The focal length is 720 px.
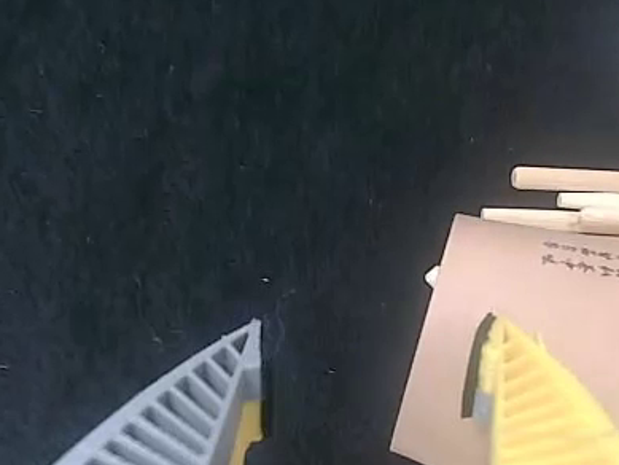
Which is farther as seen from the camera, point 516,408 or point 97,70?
point 97,70

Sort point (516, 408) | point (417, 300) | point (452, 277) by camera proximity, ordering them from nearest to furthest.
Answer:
1. point (516, 408)
2. point (452, 277)
3. point (417, 300)

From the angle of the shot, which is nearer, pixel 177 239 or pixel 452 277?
pixel 452 277

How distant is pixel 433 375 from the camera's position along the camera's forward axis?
0.455ft

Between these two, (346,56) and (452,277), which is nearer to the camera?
(452,277)

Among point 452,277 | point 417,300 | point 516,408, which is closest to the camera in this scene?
point 516,408

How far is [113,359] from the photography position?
18.7 cm

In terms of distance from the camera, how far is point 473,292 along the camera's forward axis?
0.468ft

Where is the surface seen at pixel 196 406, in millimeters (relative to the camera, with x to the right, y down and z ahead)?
(-17, 26, 107)

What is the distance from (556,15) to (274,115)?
0.077m

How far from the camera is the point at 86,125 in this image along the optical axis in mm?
188

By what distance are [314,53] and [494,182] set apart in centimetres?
5.7

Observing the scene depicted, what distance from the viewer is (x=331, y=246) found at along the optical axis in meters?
0.185

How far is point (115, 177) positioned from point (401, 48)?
0.080 m

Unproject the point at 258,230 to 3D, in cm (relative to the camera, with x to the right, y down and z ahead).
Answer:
(-1.3, -0.1, 18.6)

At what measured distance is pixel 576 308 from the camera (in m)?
0.137

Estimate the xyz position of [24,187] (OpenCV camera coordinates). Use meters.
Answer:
(-0.072, -0.011, 0.188)

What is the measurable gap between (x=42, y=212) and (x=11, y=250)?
0.012 metres

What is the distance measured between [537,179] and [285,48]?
0.072 meters

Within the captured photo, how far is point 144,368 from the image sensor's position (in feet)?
0.612

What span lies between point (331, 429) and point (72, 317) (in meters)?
0.072

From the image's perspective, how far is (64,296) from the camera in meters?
0.187

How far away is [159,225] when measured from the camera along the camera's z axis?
18.7cm
